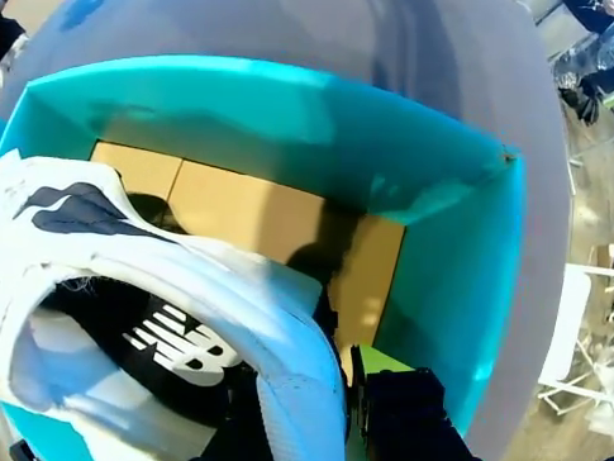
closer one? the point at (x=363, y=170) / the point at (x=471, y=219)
The nearer to the camera, of the point at (x=363, y=170) and the point at (x=471, y=219), is the point at (x=471, y=219).

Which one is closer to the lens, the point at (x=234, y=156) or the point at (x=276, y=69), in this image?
Measured from the camera, the closer of the point at (x=234, y=156) and the point at (x=276, y=69) is the point at (x=276, y=69).

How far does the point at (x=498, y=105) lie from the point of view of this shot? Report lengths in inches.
The image puts the point at (x=498, y=105) at a depth of 9.6 in.

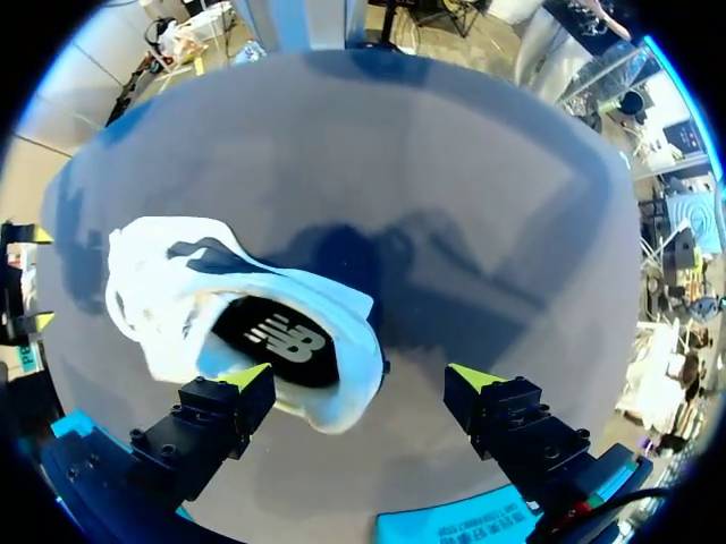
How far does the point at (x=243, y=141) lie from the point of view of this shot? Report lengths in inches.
The image puts the point at (x=243, y=141) at a depth of 7.9 in.

